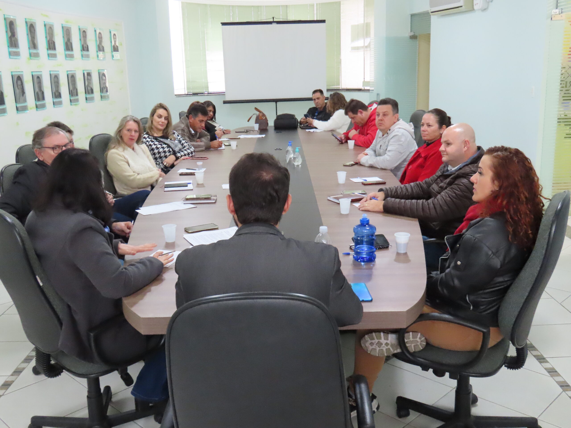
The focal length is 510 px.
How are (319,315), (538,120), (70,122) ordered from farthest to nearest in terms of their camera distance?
(70,122) > (538,120) > (319,315)

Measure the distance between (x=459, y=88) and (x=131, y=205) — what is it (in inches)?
181

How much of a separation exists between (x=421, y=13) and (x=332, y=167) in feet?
17.0

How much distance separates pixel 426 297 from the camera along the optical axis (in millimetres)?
1918

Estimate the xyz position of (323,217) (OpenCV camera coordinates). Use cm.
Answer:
(20, 2, 261)

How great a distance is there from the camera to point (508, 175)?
171cm

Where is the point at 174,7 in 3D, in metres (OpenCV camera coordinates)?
(-1.96, -3.65, 9.01)

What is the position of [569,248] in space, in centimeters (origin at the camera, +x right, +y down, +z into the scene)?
(227, 28, 408)

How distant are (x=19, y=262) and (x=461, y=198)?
191cm

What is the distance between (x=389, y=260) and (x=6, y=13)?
418cm

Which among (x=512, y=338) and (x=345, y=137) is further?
(x=345, y=137)

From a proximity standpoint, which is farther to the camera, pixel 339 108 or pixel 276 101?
pixel 276 101

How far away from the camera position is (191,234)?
237 cm

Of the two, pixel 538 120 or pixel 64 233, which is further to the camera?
pixel 538 120

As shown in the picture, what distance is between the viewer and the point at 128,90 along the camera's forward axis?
25.0 ft

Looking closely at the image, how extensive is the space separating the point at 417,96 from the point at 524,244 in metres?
7.43

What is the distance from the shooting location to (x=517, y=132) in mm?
5145

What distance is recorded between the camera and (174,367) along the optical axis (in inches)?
41.4

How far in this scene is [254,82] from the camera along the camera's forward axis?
934cm

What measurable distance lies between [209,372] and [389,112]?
3.37 m

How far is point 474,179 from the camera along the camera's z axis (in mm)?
1944

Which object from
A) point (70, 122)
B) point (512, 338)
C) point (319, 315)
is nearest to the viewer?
point (319, 315)

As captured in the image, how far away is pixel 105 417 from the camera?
2.02 metres
